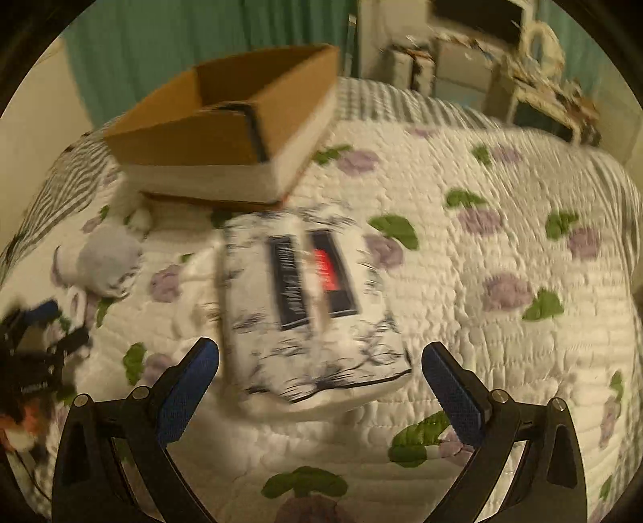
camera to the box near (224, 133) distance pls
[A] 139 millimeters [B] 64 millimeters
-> [A]
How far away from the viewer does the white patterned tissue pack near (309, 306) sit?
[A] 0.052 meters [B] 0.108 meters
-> [B]
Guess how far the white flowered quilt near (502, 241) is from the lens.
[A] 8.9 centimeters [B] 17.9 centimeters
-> [B]
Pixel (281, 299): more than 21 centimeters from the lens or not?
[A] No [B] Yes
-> [A]
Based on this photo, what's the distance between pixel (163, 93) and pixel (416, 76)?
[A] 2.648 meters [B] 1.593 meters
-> [B]
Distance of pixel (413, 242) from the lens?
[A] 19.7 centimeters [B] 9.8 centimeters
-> [A]
